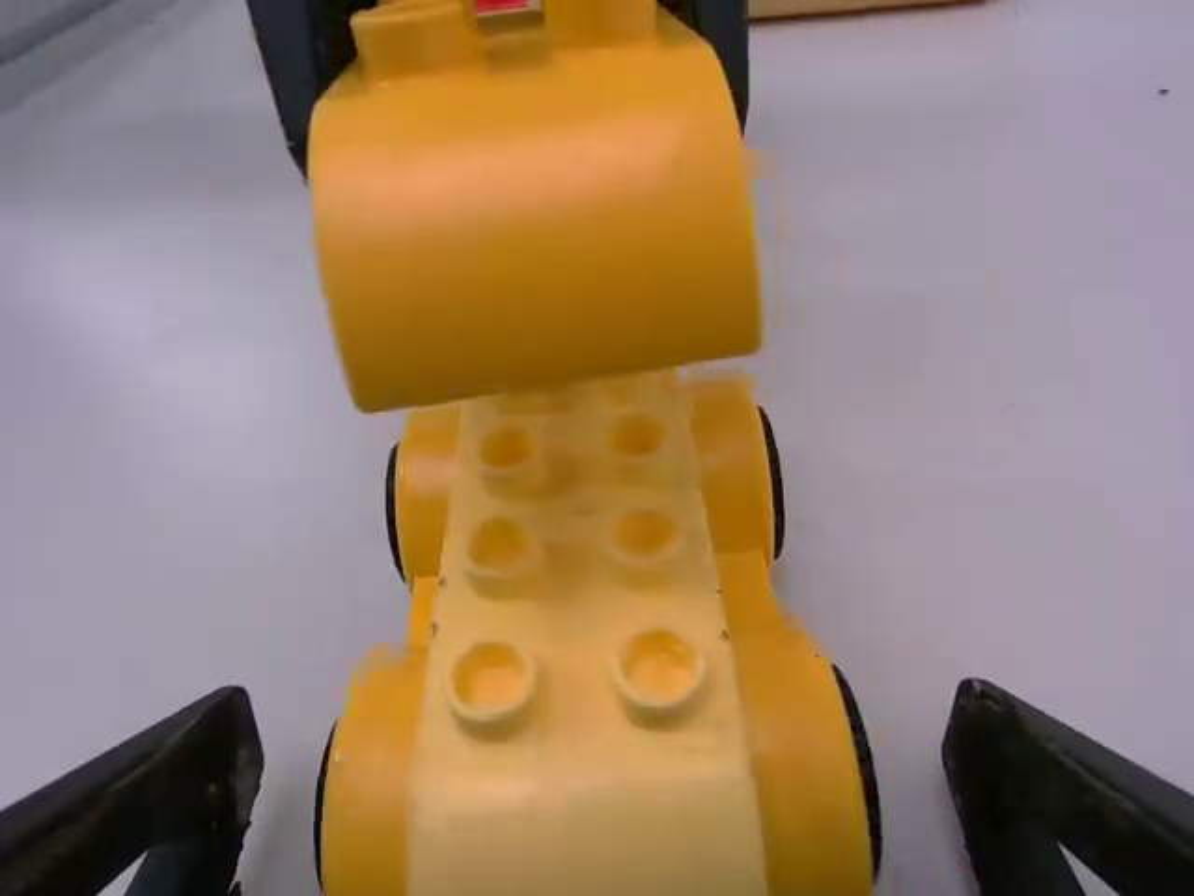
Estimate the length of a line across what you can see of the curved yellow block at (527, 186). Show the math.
Physical span: about 3.2 cm
Opposite edges: (313, 215), (744, 158)
Span in the image = sqrt((744 - 313)^2 + (215 - 158)^2) = 435 px
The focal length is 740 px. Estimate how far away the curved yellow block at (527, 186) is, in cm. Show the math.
Distance = focal length * physical span / span in the image = 740 * 3.2 / 435 = 5.4 cm
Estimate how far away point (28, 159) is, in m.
0.307
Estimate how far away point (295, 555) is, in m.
0.140
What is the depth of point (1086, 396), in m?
0.153
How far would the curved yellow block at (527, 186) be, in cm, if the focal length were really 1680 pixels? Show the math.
Distance = focal length * physical span / span in the image = 1680 * 3.2 / 435 = 12.4 cm
